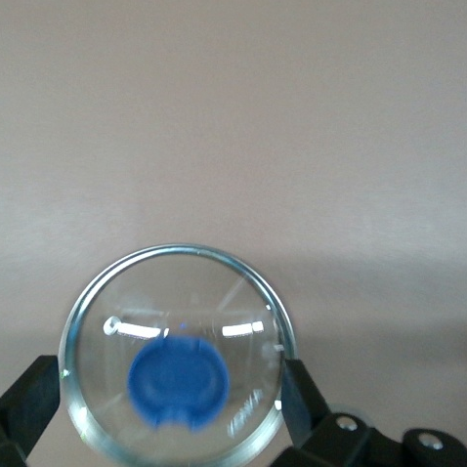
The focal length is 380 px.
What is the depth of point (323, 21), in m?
0.297
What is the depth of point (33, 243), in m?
0.287
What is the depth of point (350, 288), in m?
0.287
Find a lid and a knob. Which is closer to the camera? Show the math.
Lid: pixel (200, 290), depth ≈ 28.6 cm
Knob: pixel (178, 380), depth ≈ 23.0 cm
Compare the depths: 23.0 < 28.6
Closer: knob
